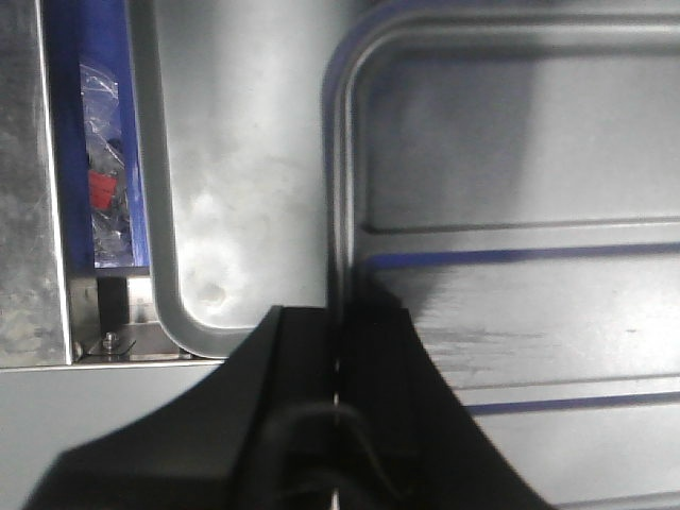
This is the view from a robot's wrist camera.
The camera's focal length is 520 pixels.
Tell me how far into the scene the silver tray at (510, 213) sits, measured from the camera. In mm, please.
123
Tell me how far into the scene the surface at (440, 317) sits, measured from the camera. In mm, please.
130
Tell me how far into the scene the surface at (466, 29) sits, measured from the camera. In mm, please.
109
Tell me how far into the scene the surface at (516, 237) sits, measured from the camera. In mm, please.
125
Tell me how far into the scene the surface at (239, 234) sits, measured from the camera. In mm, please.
276
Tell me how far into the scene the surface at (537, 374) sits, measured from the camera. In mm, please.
140
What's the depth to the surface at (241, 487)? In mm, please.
61
